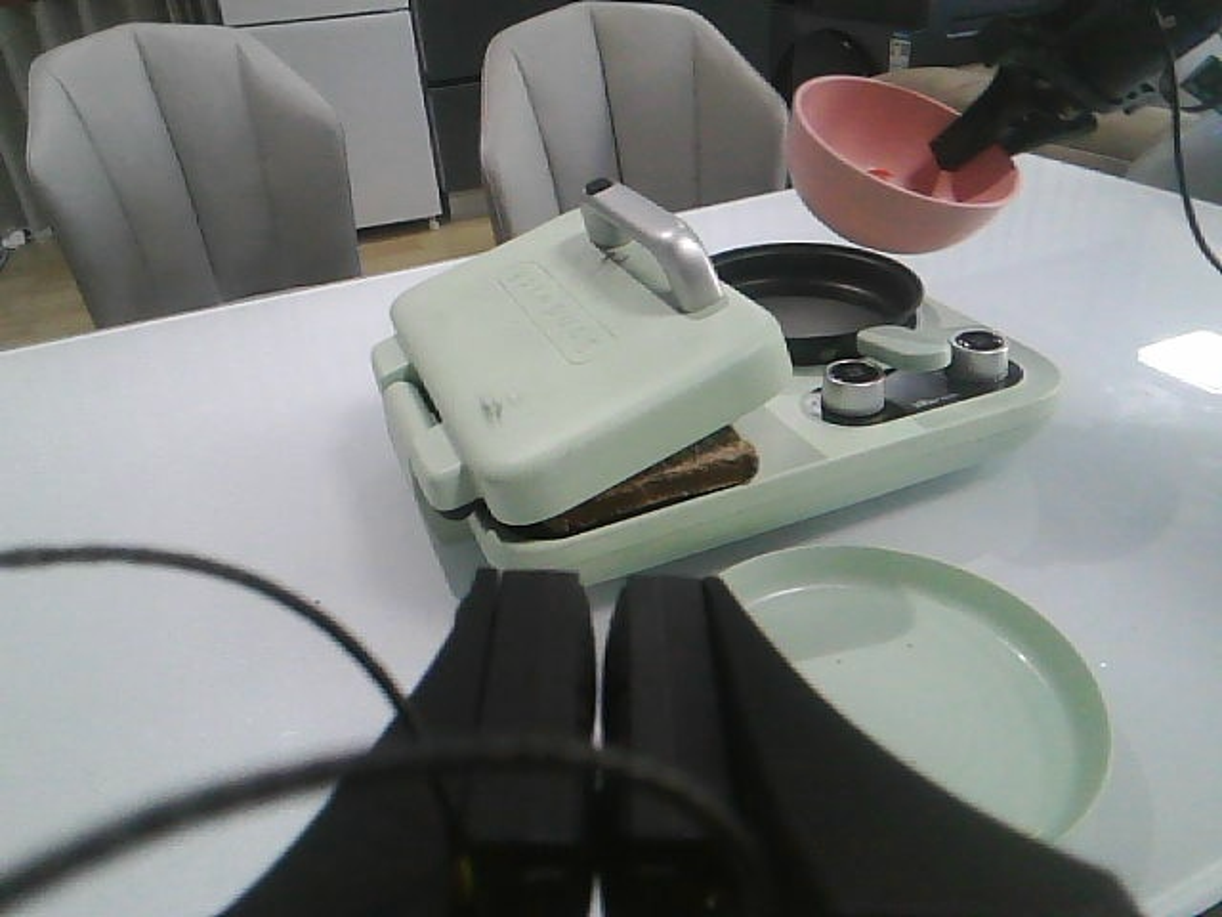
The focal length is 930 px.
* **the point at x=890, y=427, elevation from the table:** 60 mm
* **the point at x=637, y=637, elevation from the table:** 253 mm
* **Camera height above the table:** 325 mm
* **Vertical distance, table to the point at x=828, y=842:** 265 mm
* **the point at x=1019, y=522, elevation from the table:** 0 mm
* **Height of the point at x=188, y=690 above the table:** 0 mm
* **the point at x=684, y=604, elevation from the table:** 251 mm
